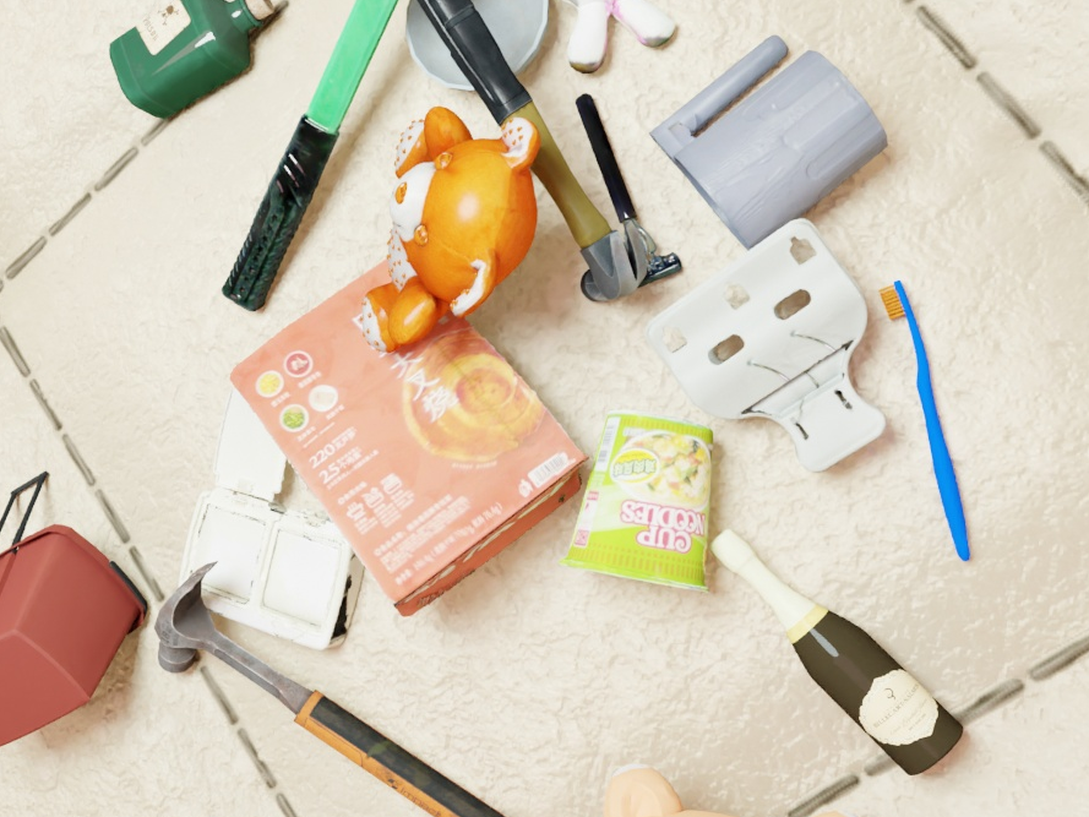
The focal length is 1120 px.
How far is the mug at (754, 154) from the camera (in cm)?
72.9
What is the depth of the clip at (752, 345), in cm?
73.4
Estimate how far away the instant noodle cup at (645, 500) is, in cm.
74.4
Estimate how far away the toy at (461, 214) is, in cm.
72.2
